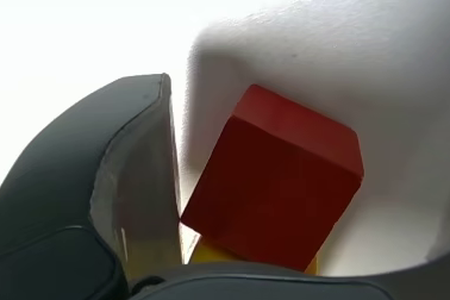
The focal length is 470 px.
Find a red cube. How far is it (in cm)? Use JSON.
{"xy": [282, 175], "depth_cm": 12.4}
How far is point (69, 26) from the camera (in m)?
0.18
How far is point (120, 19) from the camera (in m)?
0.17
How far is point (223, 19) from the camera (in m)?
0.16
